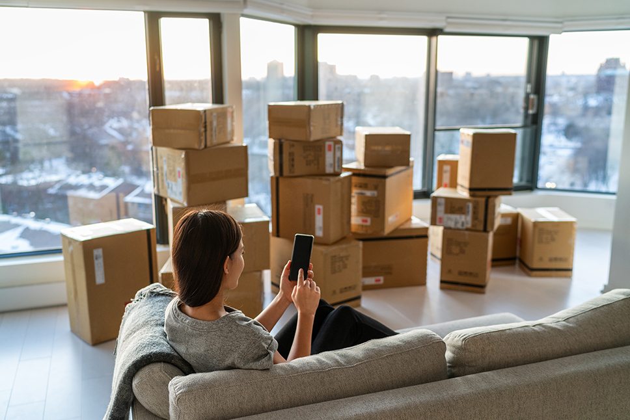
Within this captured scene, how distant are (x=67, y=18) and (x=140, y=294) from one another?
227 cm

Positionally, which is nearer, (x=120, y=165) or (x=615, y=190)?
(x=120, y=165)

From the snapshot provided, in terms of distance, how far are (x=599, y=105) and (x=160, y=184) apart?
420 centimetres

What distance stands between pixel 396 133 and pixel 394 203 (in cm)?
47

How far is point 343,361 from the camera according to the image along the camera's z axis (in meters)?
1.20

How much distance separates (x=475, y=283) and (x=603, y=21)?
289 centimetres

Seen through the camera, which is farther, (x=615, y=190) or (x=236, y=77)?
(x=615, y=190)

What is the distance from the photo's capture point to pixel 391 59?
15.1 ft

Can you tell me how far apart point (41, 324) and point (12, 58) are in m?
1.56

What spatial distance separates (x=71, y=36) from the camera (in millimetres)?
3174

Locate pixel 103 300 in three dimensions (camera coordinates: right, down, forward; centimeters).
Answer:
(-112, 48, 278)

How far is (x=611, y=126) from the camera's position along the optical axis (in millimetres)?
4980

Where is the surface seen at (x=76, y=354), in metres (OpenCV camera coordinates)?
(-1.22, 0.74, 2.68)

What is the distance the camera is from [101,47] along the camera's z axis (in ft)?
10.7

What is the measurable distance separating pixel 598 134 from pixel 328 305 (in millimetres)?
4293

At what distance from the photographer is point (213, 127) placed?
9.37ft

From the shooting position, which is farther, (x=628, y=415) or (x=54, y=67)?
(x=54, y=67)

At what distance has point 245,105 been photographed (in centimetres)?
380

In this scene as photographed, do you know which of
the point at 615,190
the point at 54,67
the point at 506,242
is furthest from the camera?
the point at 615,190

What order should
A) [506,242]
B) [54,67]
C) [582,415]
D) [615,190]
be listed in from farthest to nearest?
[615,190], [506,242], [54,67], [582,415]

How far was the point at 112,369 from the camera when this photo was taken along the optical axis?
252 cm

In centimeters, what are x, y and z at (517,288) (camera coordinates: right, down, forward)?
(139, 54, 360)

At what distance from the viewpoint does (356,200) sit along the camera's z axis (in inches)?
139
